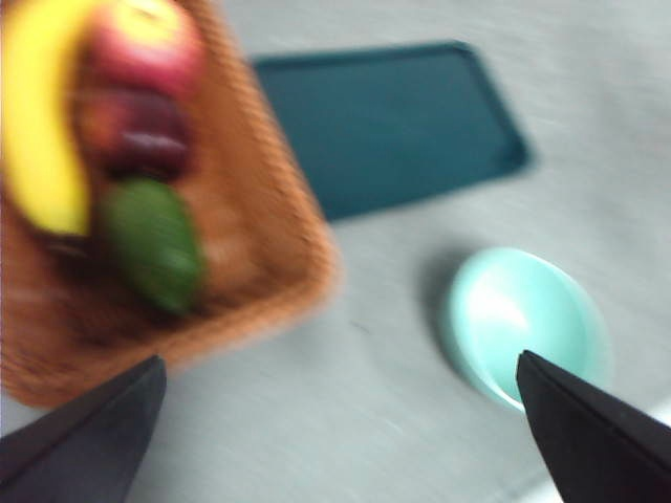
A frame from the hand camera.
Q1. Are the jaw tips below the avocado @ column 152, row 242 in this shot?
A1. yes

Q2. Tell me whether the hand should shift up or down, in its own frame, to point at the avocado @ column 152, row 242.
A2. down

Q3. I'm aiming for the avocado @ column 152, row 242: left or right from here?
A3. left

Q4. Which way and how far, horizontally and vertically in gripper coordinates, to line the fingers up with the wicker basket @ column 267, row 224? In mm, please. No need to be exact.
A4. left 55 millimeters and down 30 millimeters

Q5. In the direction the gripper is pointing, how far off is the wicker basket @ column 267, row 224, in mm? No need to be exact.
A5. approximately 221 millimeters

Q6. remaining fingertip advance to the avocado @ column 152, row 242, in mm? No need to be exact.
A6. approximately 158 millimeters

